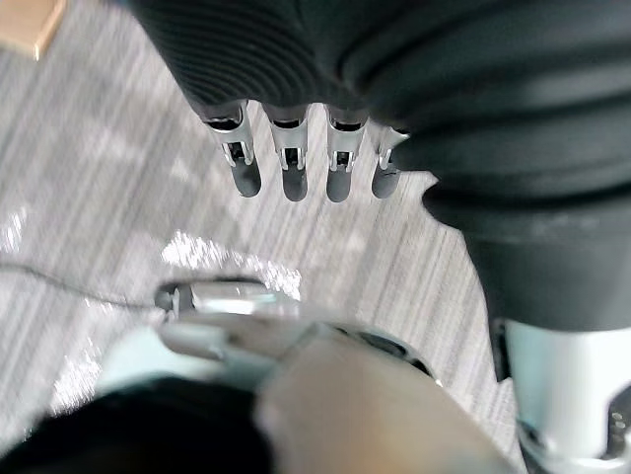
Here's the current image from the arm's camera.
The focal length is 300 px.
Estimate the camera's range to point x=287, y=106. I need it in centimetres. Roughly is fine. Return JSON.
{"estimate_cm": 9}

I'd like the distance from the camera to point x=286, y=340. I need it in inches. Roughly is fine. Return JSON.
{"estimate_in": 6}

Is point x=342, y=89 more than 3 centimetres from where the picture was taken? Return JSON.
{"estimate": true}

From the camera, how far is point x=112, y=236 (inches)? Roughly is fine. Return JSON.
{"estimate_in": 21}

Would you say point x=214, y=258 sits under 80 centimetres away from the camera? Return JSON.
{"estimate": true}

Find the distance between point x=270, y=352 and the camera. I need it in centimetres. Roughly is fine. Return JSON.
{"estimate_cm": 15}

